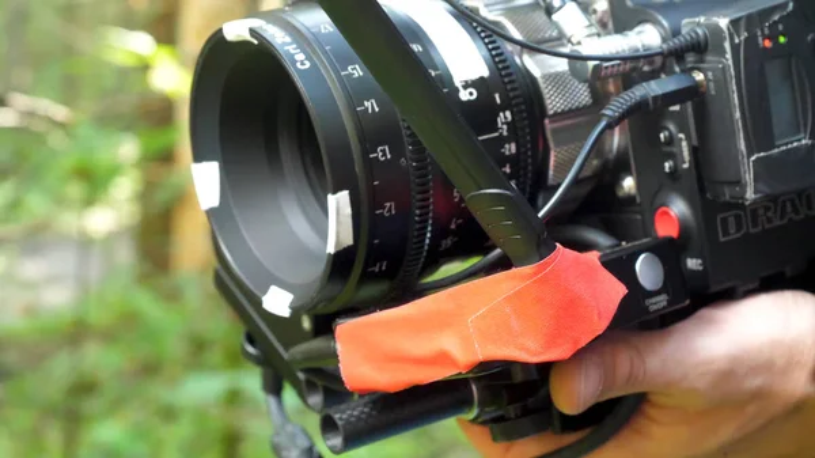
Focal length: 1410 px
- What length does the orange cloth wrap at 482,325 have?
- Approximately 10.6 cm
- Looking at this photo, what's the depth of the orange cloth wrap at 482,325?
- Approximately 50.9 cm
- How far does the camera sit from the focus ring at 419,211?
- Approximately 58.5 cm
